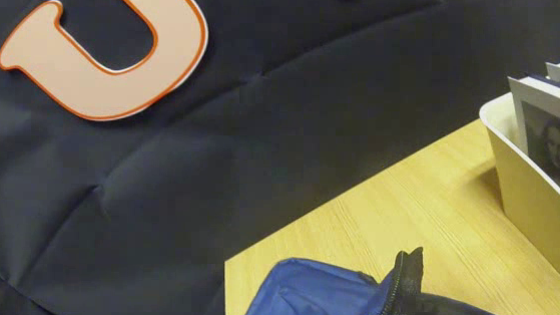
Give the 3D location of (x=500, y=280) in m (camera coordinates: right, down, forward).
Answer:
(0.287, 0.166, 0.314)

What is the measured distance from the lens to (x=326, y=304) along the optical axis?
1.137 ft

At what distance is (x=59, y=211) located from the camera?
0.494 metres

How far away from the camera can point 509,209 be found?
368mm

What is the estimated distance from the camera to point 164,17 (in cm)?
38.9

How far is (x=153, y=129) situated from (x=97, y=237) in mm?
264

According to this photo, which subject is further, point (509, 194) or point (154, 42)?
point (154, 42)

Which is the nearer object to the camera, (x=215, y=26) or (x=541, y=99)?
(x=541, y=99)

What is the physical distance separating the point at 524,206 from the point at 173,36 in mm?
531

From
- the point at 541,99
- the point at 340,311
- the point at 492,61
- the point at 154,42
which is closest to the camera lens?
the point at 541,99

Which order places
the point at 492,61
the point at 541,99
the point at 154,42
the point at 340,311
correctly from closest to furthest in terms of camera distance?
the point at 541,99
the point at 340,311
the point at 154,42
the point at 492,61

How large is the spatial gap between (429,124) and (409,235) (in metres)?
0.248

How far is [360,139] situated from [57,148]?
545mm

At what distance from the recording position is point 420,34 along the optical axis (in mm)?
454

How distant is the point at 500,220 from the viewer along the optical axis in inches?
15.29

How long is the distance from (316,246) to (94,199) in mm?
436

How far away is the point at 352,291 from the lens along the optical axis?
0.347 metres

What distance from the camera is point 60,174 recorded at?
487 millimetres

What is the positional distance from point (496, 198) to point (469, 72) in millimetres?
265

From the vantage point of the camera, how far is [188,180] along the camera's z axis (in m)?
0.566

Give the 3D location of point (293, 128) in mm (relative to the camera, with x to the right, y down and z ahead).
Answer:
(21, -55, 538)

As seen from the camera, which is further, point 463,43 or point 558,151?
point 463,43

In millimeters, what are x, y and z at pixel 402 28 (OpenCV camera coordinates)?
(179, -243, 447)
